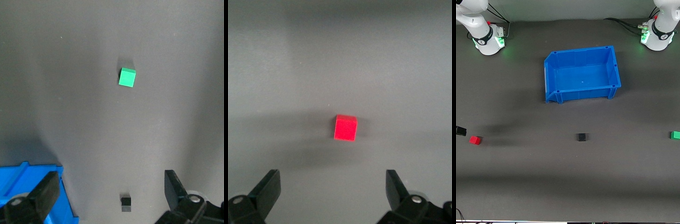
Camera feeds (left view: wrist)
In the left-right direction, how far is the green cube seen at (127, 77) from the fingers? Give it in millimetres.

18 mm to the right

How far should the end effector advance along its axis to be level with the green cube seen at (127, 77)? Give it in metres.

0.281 m

